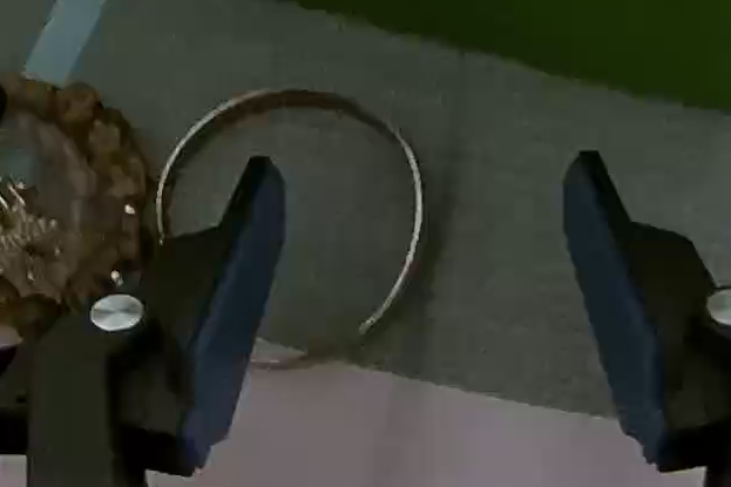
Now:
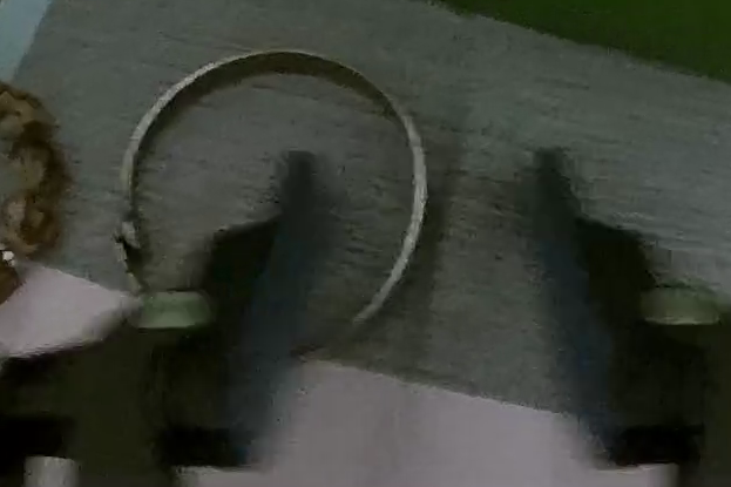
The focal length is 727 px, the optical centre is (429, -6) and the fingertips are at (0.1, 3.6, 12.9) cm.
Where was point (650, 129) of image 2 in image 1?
[630, 155]
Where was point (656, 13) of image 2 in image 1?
[633, 51]
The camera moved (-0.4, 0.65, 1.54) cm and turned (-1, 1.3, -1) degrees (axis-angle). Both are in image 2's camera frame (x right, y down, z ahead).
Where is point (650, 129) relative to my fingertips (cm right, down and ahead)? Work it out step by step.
Match in image 1: (630, 155)
Lens distortion: small
Corrected for the turn = (630, 155) rotated by (1, -1.3, 1) degrees = (609, 144)
Disparity in x = 609 - 650 = -41 px
Pixels from centre = 609 - 429 = 180 px
Depth = (focal length * move right - pixels from centre * move ahead) / disparity = (727 * (-0.4) - 180 * 1.54) / (-41) = (-290.8 - 277.2) / (-41) = -568 / (-41) = 13.9 cm
Right of the camera ≈ 4.4 cm
Down from the camera ≈ 2.7 cm
From the fingertips = (right, down, depth) - fingertips = (4.4, 2.7, 13.9) - (0.1, 3.6, 12.9) = (4.3, -0.9, 1.0) cm
Between the fingers? maybe
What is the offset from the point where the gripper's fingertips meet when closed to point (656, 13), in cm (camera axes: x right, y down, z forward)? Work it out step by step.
Match in image 1: (633, 51)
Lens distortion: small
Corrected for the turn = (633, 51) rotated by (1, -1.3, 1) degrees = (614, 41)
Disparity in x = 614 - 656 = -42 px
Pixels from centre = 614 - 429 = 185 px
Depth = (focal length * move right - pixels from centre * move ahead) / disparity = (727 * (-0.4) - 185 * 1.54) / (-42) = (-290.8 - 284.9) / (-42) = -575.7 / (-42) = 13.7 cm
Right of the camera = (x - centre x) * depth / focal length = (656 - 429) * 13.7 / 727 = 4.3 cm
Down from the camera = (y - centre y) * depth / focal length = (13 - (-6)) * 13.7 / 727 = 0.4 cm
From the fingertips = (right, down, depth) - fingertips = (4.3, 0.4, 13.7) - (0.1, 3.6, 12.9) = (4.2, -3.2, 0.8) cm
Between the fingers? no
